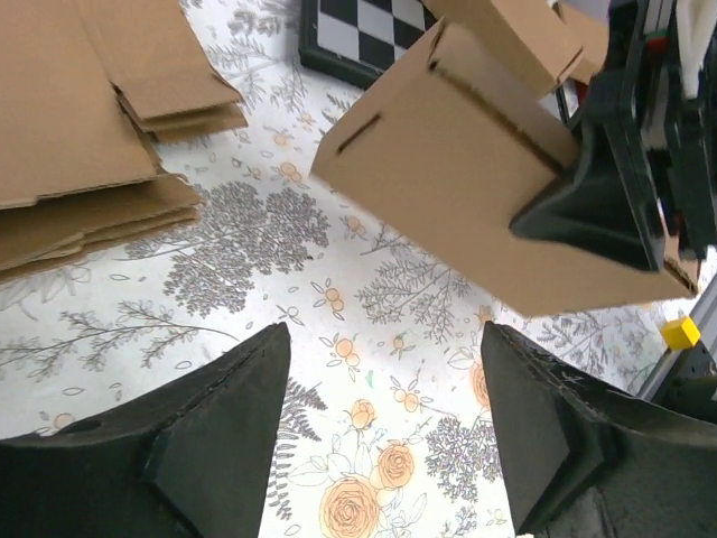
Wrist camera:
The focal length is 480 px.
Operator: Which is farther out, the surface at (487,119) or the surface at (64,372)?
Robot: The surface at (64,372)
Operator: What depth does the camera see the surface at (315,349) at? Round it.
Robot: ~31 centimeters
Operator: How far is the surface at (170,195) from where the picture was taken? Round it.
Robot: ~25 centimeters
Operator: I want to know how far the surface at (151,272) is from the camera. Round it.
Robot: ~28 centimeters
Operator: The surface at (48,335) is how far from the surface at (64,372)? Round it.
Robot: ~2 centimeters
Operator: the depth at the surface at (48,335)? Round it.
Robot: ~25 centimeters
